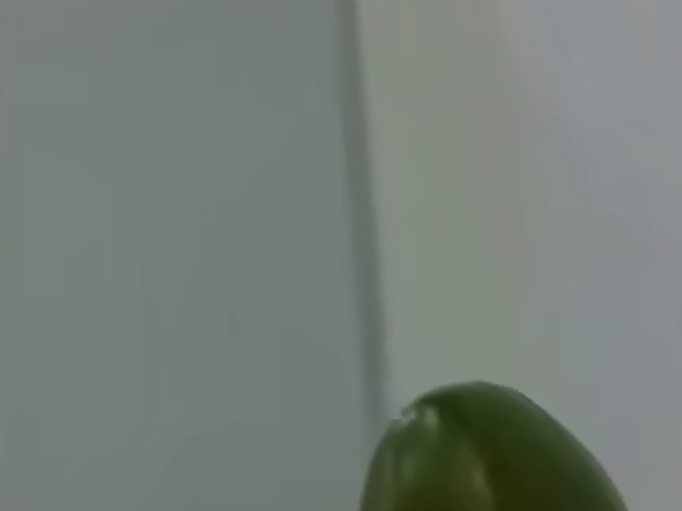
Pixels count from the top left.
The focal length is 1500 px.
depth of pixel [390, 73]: 1.24 m
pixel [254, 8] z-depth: 1.35 m
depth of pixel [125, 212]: 1.31 m
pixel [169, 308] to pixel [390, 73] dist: 0.27 m
